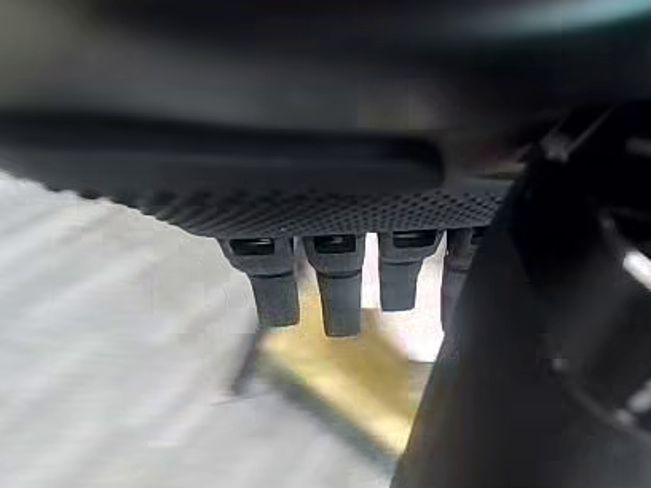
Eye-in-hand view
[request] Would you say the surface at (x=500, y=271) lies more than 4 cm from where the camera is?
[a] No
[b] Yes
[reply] [b] Yes
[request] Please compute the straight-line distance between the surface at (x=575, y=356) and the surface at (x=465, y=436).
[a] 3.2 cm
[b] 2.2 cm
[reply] [b] 2.2 cm
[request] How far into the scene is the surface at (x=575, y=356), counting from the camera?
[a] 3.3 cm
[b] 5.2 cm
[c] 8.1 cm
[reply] [b] 5.2 cm
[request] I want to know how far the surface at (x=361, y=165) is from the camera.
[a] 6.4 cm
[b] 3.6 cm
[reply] [a] 6.4 cm
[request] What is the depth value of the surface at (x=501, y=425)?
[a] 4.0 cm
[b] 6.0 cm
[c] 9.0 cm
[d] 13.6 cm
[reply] [b] 6.0 cm
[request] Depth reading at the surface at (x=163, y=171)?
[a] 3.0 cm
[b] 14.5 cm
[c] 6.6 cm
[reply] [c] 6.6 cm
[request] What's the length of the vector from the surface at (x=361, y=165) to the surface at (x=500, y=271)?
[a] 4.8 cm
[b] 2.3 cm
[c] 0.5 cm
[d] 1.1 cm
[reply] [b] 2.3 cm
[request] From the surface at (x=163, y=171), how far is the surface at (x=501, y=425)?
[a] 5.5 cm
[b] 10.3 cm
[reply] [a] 5.5 cm
